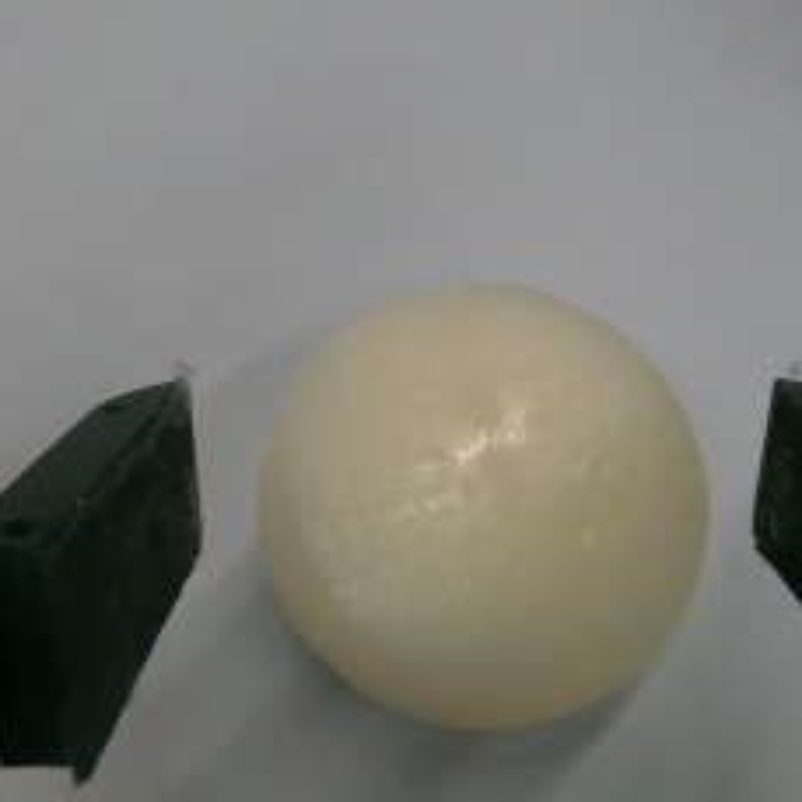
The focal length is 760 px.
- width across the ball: 6.2 cm
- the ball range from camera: 10.2 cm
